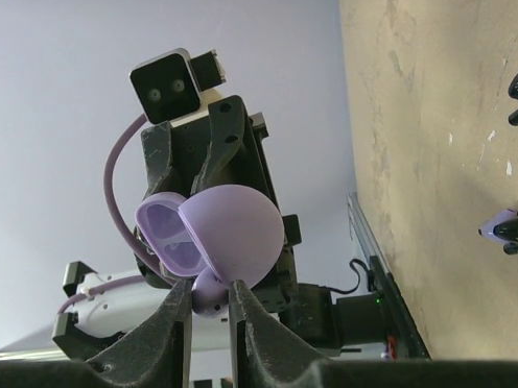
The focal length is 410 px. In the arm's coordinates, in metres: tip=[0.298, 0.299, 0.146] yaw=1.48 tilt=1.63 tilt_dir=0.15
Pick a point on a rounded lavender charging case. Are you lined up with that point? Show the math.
Rounded lavender charging case: at (220, 237)
Going straight down, the gripper lands at: (211, 286)
Error right in the image ~ -0.009 m (measured parallel to the ground, though from here the point appears right of the landing spot)
Error up in the image ~ -0.015 m (measured parallel to the ground, though from here the point appears above the landing spot)
Image right, in the arm's axes = (cos(yaw), sin(yaw)) = (cos(1.48), sin(1.48)) = (0.091, 0.996)
Image up, in the arm's axes = (-sin(yaw), cos(yaw)) = (-0.996, 0.091)
Move = error right * image right + error up * image up = -0.009 * (0.091, 0.996) + (-0.015) * (-0.996, 0.091) = (0.014, -0.010) m
Target = tip + move = (0.298, 0.299) + (0.014, -0.010) = (0.312, 0.289) m
Distance to move = sqrt(0.014**2 + (-0.010)**2) = 0.017 m
Lined up (within 0.02 m)? 0.017 < 0.02, so yes
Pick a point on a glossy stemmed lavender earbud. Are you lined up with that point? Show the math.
Glossy stemmed lavender earbud: at (517, 232)
Going straight down, the gripper lands at: (211, 286)
Error right in the image ~ 0.051 m
Error up in the image ~ -0.030 m (measured parallel to the ground, though from here the point appears above the landing spot)
Image right, in the arm's axes = (cos(yaw), sin(yaw)) = (cos(1.48), sin(1.48)) = (0.091, 0.996)
Image up, in the arm's axes = (-sin(yaw), cos(yaw)) = (-0.996, 0.091)
Move = error right * image right + error up * image up = 0.051 * (0.091, 0.996) + (-0.030) * (-0.996, 0.091) = (0.035, 0.048) m
Target = tip + move = (0.298, 0.299) + (0.035, 0.048) = (0.333, 0.347) m
Distance to move = sqrt(0.035**2 + 0.048**2) = 0.059 m
Lined up (within 0.02 m)? 0.059 >= 0.02, so no
